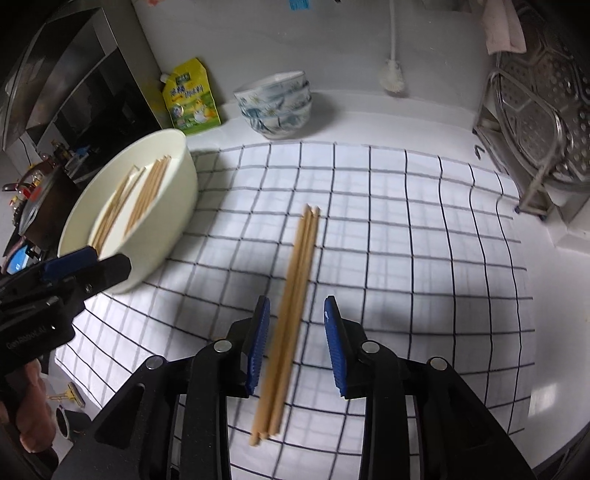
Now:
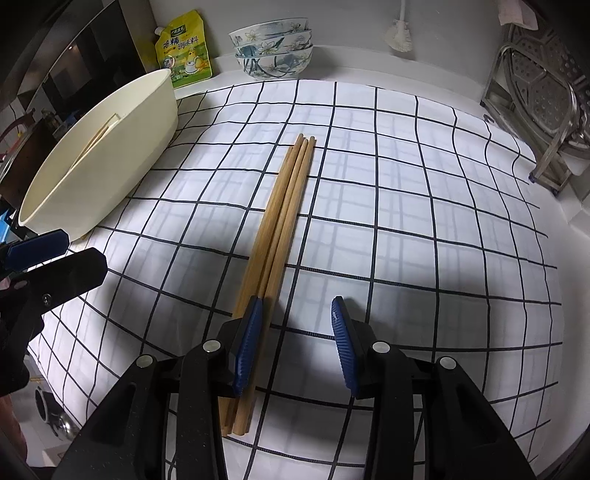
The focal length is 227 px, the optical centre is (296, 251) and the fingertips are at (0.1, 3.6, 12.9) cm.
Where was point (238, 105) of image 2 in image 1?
[251, 169]
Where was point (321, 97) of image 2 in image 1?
[322, 161]
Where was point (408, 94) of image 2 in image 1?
[399, 150]
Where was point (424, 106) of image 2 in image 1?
[413, 163]
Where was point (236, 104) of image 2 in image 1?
[249, 167]
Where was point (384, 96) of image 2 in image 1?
[377, 157]
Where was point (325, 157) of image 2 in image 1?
[327, 227]
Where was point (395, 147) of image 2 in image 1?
[386, 208]
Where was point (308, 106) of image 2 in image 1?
[311, 170]
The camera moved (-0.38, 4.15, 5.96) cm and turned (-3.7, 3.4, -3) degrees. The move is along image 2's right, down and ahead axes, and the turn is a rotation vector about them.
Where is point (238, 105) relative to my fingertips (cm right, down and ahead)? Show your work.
Match in image 1: (251, 169)
Lens distortion: too large to triangulate
Estimated depth ~ 23.5 cm
Right of the camera ~ -7.2 cm
Down from the camera ~ -18.4 cm
Offset = (right, down, depth) - fingertips = (-7.2, -18.4, 23.5) - (0.1, 3.6, 12.9) = (-7.3, -22.0, 10.6) cm
Would the fingertips close on that exact spot? no
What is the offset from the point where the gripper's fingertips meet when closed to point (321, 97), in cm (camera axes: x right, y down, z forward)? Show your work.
Match in image 1: (322, 161)
Lens distortion: too large to triangulate
Estimated depth ~ 21.9 cm
Right of the camera ~ 2.9 cm
Down from the camera ~ -18.0 cm
Offset = (right, down, depth) - fingertips = (2.9, -18.0, 21.9) - (0.1, 3.6, 12.9) = (2.8, -21.6, 9.0) cm
Would the fingertips close on that exact spot? no
